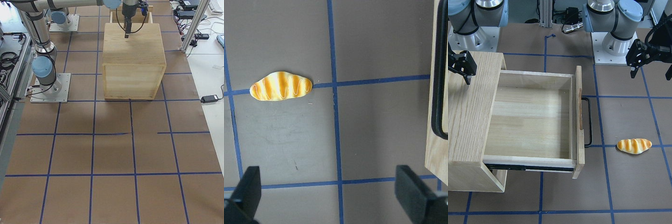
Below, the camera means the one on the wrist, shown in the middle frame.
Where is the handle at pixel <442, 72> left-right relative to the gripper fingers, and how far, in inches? right: 5.5 in
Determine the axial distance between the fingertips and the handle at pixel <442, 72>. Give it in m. about 0.123 m
